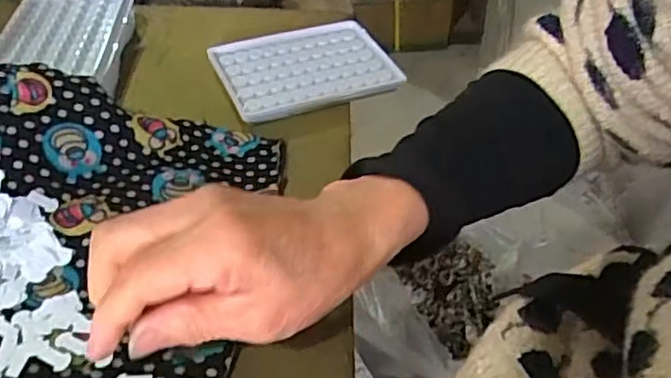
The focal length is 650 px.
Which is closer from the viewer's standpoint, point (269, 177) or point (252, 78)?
point (269, 177)

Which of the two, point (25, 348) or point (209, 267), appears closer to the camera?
point (209, 267)

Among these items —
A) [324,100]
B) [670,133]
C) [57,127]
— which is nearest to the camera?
[670,133]

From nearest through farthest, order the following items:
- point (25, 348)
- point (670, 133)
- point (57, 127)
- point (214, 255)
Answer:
1. point (214, 255)
2. point (25, 348)
3. point (670, 133)
4. point (57, 127)

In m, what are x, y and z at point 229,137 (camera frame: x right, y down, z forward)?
(-0.073, -0.035, 0.433)

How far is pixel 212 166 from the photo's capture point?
41.0cm

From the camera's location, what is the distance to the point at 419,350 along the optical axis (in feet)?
3.073

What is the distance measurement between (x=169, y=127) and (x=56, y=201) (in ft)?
0.285

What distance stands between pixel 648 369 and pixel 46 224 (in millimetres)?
306

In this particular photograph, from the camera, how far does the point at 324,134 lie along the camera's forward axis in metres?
0.457

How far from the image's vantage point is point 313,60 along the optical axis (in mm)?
504

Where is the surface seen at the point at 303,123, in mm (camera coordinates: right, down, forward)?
(-24, -48, 464)

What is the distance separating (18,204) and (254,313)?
17.7 centimetres

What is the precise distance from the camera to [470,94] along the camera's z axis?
0.381m

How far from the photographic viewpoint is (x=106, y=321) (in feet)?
0.872

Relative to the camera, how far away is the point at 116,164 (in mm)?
392

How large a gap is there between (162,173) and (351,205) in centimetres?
14.4

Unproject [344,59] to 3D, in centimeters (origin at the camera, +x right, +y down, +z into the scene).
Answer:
(0.6, -10.3, 50.7)

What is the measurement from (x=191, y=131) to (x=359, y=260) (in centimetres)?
18.6

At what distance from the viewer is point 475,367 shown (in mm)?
415

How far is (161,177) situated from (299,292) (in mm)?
154

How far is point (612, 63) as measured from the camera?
13.24 inches
